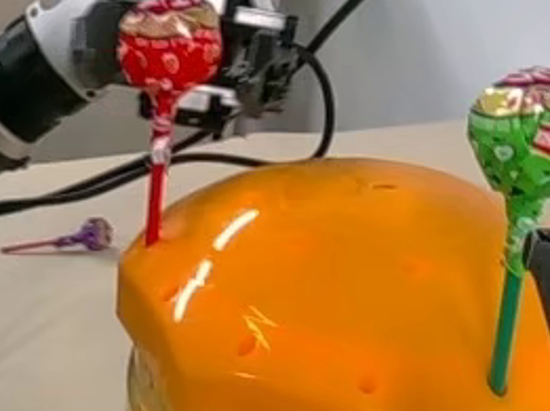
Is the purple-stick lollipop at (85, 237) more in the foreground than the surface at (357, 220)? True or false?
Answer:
false
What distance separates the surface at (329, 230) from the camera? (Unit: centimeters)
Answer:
The surface at (329, 230) has a depth from the camera of 22 centimeters.
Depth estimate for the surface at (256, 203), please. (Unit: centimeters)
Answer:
The surface at (256, 203) has a depth from the camera of 24 centimeters.
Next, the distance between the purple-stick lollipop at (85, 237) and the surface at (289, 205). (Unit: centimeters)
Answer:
As the crow flies, the purple-stick lollipop at (85, 237) to the surface at (289, 205) is 39 centimeters.
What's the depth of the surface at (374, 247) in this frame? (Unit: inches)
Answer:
From the lens, the surface at (374, 247) is about 8 inches away.
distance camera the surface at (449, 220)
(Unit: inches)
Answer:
From the lens, the surface at (449, 220) is about 9 inches away.
